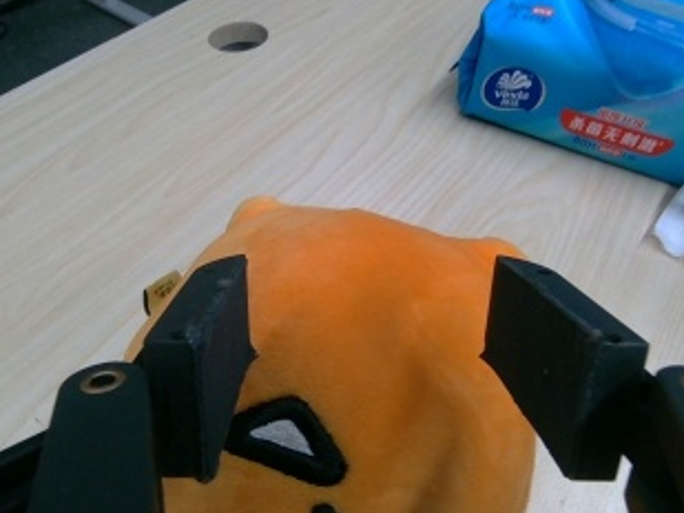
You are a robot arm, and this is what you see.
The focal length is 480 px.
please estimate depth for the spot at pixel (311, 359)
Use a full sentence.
The spot at pixel (311, 359) sits 11.5cm from the camera.
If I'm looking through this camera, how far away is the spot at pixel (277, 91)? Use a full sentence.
The spot at pixel (277, 91) is at a depth of 35.0cm.
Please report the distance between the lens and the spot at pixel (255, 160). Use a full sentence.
Measured from the camera, the spot at pixel (255, 160) is 30.5cm away.
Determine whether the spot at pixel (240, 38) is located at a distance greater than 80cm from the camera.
No
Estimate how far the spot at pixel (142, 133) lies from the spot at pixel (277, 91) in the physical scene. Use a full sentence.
The distance from the spot at pixel (277, 91) to the spot at pixel (142, 133) is 10.0cm.
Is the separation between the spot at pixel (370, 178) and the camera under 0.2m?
No
